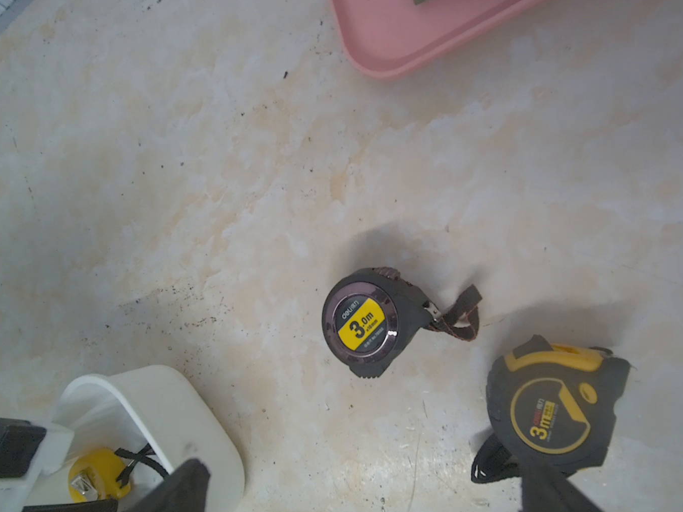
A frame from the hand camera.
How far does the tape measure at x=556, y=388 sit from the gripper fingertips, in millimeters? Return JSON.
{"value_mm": 127}

